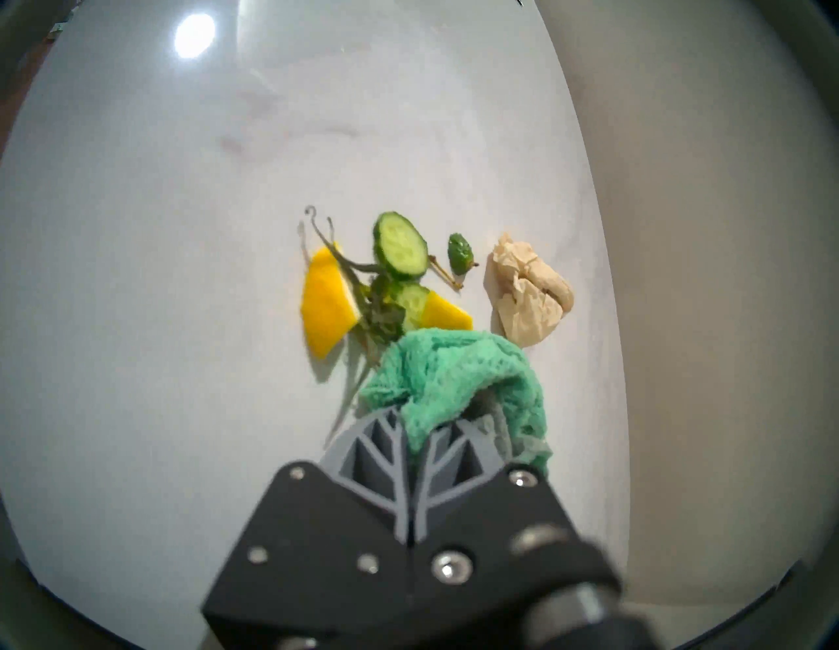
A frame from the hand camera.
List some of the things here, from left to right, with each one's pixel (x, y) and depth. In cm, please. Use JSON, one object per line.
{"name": "yellow lemon peel", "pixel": [329, 309], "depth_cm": 9.2}
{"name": "cucumber slice", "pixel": [399, 246], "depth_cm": 12.8}
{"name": "cucumber slice", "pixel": [413, 297], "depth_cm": 12.1}
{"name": "yellow lemon peel", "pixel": [438, 312], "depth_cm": 12.7}
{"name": "small green leaf", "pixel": [460, 256], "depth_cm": 16.1}
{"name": "crumpled beige paper", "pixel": [534, 299], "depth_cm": 17.8}

